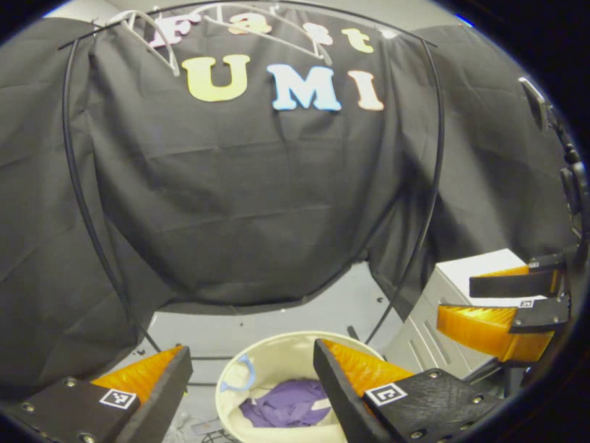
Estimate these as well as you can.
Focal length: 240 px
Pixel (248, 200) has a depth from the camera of 94.6 cm.
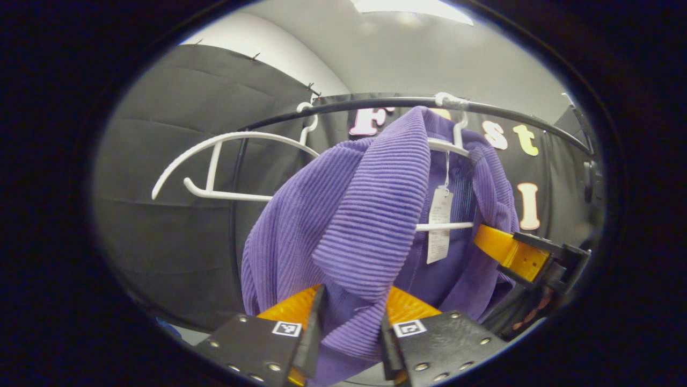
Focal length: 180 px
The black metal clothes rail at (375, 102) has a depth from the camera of 21.8 cm.
